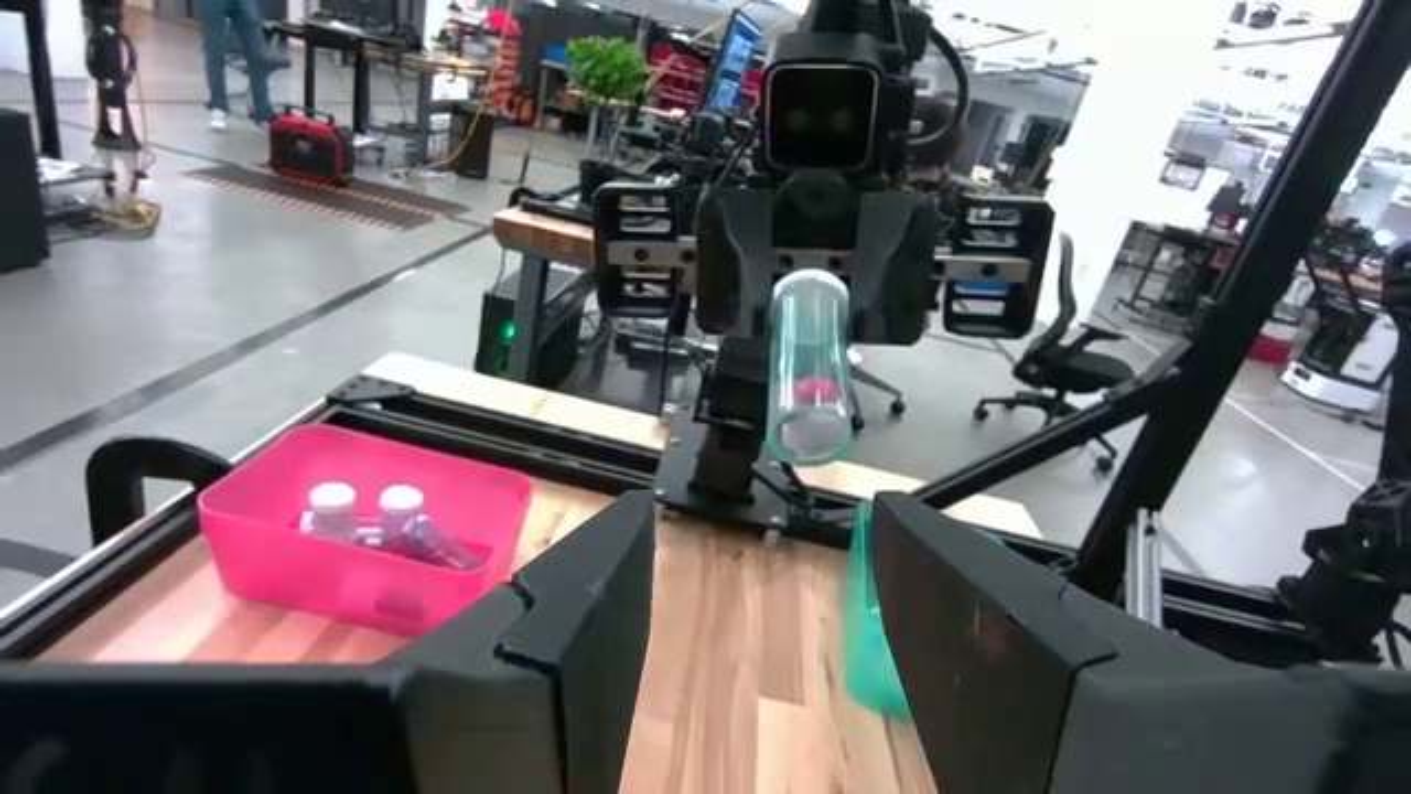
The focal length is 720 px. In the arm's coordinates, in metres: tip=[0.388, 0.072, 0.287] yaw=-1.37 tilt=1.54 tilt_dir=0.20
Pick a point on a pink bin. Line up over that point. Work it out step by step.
Pink bin: pixel (292, 570)
Spot straight below the gripper: below the picture
Gap right in the picture: about -0.228 m
Gap up in the picture: about 0.279 m
Picture right, in the arm's axes = (cos(yaw), sin(yaw)) = (cos(-1.37), sin(-1.37)) = (0.199, -0.980)
Picture up, in the arm's axes = (-sin(yaw), cos(yaw)) = (0.980, 0.199)
Move = gap right * picture right + gap up * picture up = -0.228 * (0.199, -0.980) + 0.279 * (0.980, 0.199) = (0.228, 0.279) m
New position = tip + move = (0.388, 0.072) + (0.228, 0.279) = (0.616, 0.351) m
Distance to move = sqrt(0.228^2 + 0.279^2) = 0.360 m
Lined up before the move (within 0.02 m)? 0.360 >= 0.02, so no
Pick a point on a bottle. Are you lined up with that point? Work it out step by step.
Bottle: pixel (810, 422)
Spot straight below the gripper: below the picture
Gap right in the picture: about 0.018 m
Gap up in the picture: about 0.076 m
Picture right, in the arm's axes = (cos(yaw), sin(yaw)) = (cos(-1.37), sin(-1.37)) = (0.199, -0.980)
Picture up, in the arm's axes = (-sin(yaw), cos(yaw)) = (0.980, 0.199)
Move = gap right * picture right + gap up * picture up = 0.018 * (0.199, -0.980) + 0.076 * (0.980, 0.199) = (0.078, -0.003) m
New position = tip + move = (0.388, 0.072) + (0.078, -0.003) = (0.466, 0.069) m
Distance to move = sqrt(0.078^2 + (-0.003)^2) = 0.078 m
Lined up (within 0.02 m)? 0.078 >= 0.02, so no
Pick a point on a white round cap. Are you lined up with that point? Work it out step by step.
White round cap: pixel (400, 499)
Spot straight below the gripper: below the picture
Gap right in the picture: about -0.183 m
Gap up in the picture: about 0.334 m
Picture right, in the arm's axes = (cos(yaw), sin(yaw)) = (cos(-1.37), sin(-1.37)) = (0.199, -0.980)
Picture up, in the arm's axes = (-sin(yaw), cos(yaw)) = (0.980, 0.199)
Move = gap right * picture right + gap up * picture up = -0.183 * (0.199, -0.980) + 0.334 * (0.980, 0.199) = (0.291, 0.246) m
New position = tip + move = (0.388, 0.072) + (0.291, 0.246) = (0.679, 0.318) m
Distance to move = sqrt(0.291^2 + 0.246^2) = 0.381 m
Lined up (within 0.02 m)? 0.381 >= 0.02, so no
